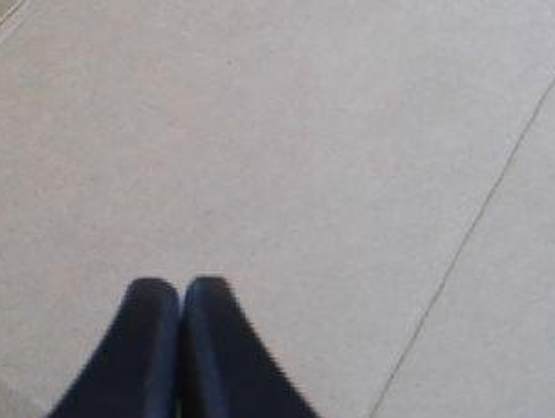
the board near (277, 37) ↔ the spot at (97, 371) distance: 26.0 cm
which farther the board near (277, 37) or the spot at (97, 371): the board near (277, 37)
direct distance the spot at (552, 404)–the spot at (229, 347): 18.8 cm
closer one (the spot at (35, 340), the spot at (114, 30)): the spot at (35, 340)
the spot at (402, 378) observed depth: 27.0 cm
depth at the spot at (552, 404): 26.7 cm
the spot at (180, 336) observed depth: 10.2 cm
measured depth of the spot at (229, 347): 10.0 cm
